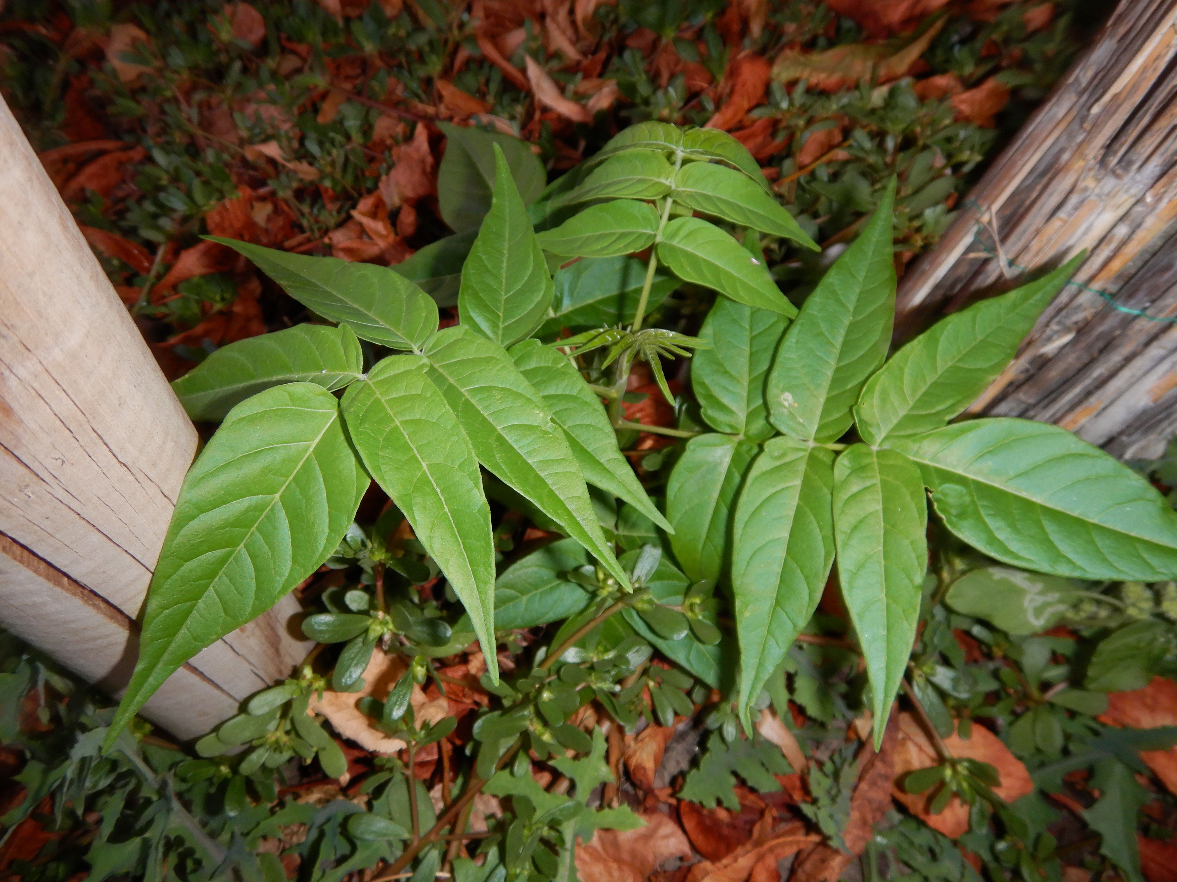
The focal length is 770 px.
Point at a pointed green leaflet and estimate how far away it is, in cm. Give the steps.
Location: (247, 527)
Opposite edges: (106, 742), (332, 396)
Apparent span = √((332 − 106)² + (742 − 396)²) = 413 px
Real span ≈ 8.6 cm
Depth = focal length × real span ÷ apparent span = 770 × 8.6 ÷ 413 = 16.0 cm
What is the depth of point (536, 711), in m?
0.252
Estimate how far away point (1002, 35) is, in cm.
37.4
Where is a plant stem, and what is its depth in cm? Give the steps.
Location: (579, 635)
Opposite edges: (538, 668), (623, 600)
Apparent span = √((623 − 538)² + (668 − 600)²) = 109 px
Real span ≈ 3.5 cm
Depth = focal length × real span ÷ apparent span = 770 × 3.5 ÷ 109 = 24.7 cm
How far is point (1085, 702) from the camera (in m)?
0.300
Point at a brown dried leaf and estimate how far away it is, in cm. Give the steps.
Location: (854, 62)
Opposite edges: (772, 75), (943, 26)
Apparent span = √((943 − 772)² + (75 − 26)²) = 178 px
Real span ≈ 8.9 cm
Depth = focal length × real span ÷ apparent span = 770 × 8.9 ÷ 178 = 38.5 cm
